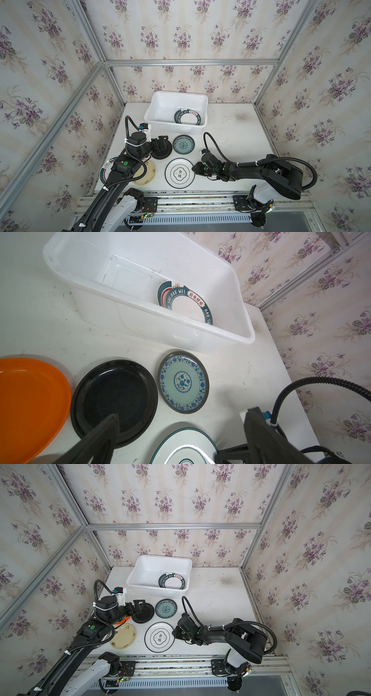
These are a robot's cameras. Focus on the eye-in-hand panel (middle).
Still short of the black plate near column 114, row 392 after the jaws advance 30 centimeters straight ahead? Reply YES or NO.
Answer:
NO
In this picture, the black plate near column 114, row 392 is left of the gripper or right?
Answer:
left
